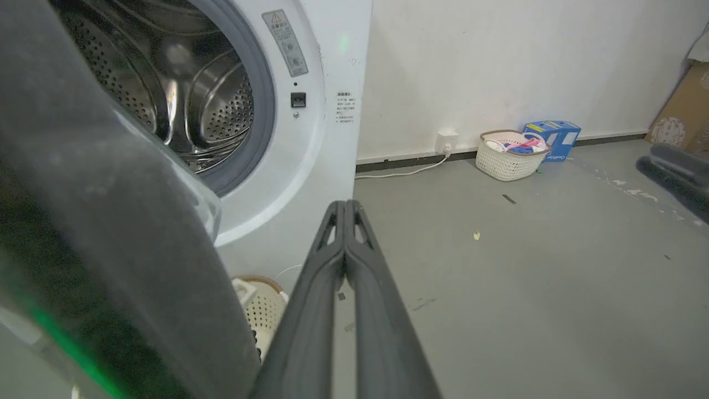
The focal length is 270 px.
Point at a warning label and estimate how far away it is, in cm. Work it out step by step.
Position in the image: (345, 100)
Edges: (346, 91), (346, 122)
Size in pixels = 122 − 91 = 31 px
Actual size ≈ 4.6 cm
Depth = focal length × actual size ÷ size in pixels = 270 × 4.6 ÷ 31 = 40.1 cm
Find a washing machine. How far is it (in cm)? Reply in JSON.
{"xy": [232, 72], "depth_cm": 65.9}
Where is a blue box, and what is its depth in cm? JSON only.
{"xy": [560, 132], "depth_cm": 128.9}
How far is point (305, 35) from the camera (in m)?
0.341
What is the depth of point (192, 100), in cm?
66.4
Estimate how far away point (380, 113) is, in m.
1.030
